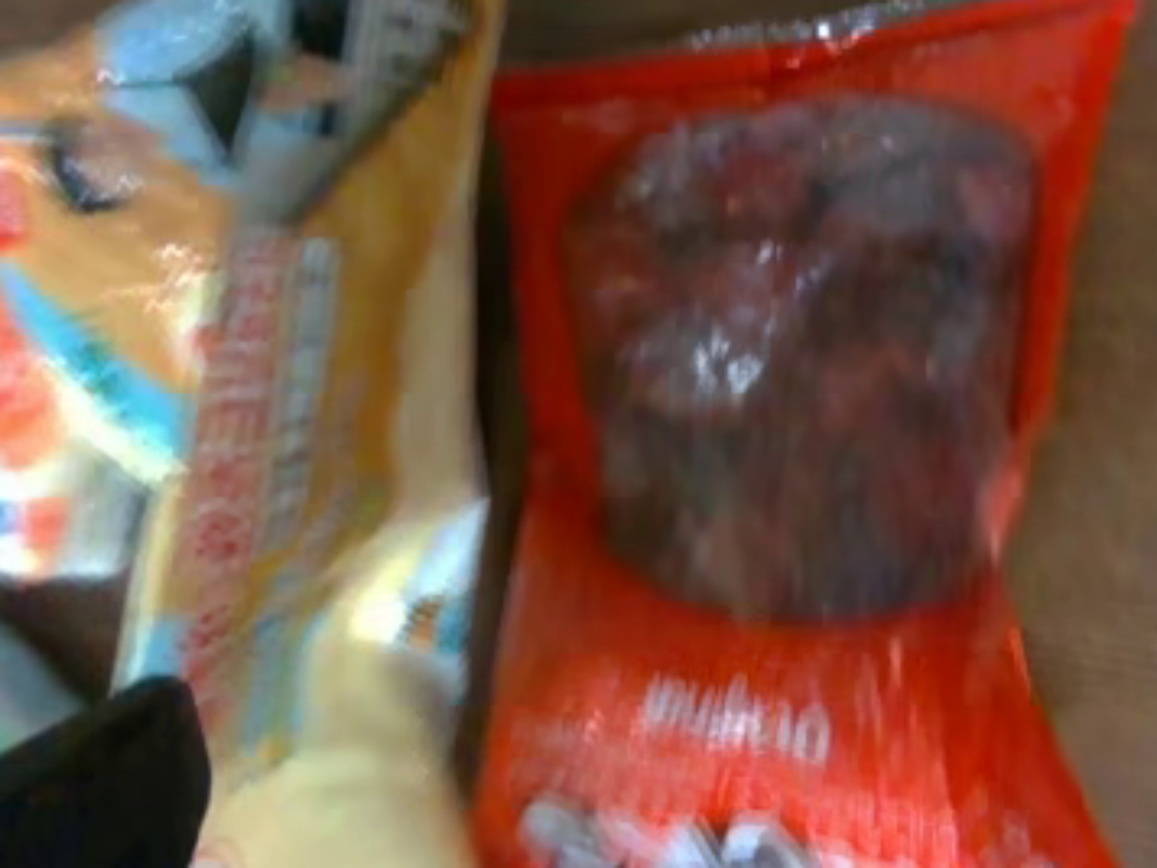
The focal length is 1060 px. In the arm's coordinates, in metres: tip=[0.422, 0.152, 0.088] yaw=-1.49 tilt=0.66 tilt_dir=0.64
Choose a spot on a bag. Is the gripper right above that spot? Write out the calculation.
Bag: pixel (801, 186)
Where the gripper would land: (854, 652)
Gap right in the picture ≈ -0.011 m
Gap up in the picture ≈ 0.067 m
Picture right, in the arm's axes = (cos(yaw), sin(yaw)) = (cos(-1.49), sin(-1.49)) = (0.081, -0.997)
Picture up, in the arm's axes = (-sin(yaw), cos(yaw)) = (0.997, 0.081)
Move = gap right · picture right + gap up · picture up = -0.011 · (0.081, -0.997) + 0.067 · (0.997, 0.081) = (0.066, 0.016) m
Target = tip + move = (0.422, 0.152) + (0.066, 0.016) = (0.488, 0.168) m
Distance to move = √(0.066² + 0.016²) = 0.068 m
Lined up (within 0.02 m)? 0.068 ≥ 0.02, so no
